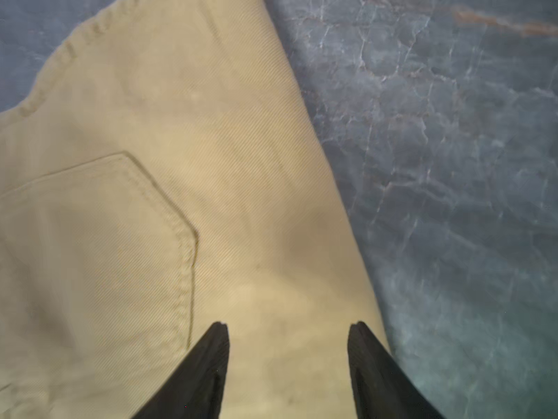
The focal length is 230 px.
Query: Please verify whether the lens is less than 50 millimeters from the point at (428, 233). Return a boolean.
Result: false
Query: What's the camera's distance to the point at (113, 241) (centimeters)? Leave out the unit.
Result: 14.1
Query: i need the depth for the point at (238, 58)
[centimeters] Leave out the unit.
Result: 12.6
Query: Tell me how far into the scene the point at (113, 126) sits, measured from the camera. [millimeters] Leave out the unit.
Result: 137
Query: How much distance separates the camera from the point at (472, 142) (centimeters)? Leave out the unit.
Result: 12.4
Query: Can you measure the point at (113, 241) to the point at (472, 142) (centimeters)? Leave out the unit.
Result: 21.0
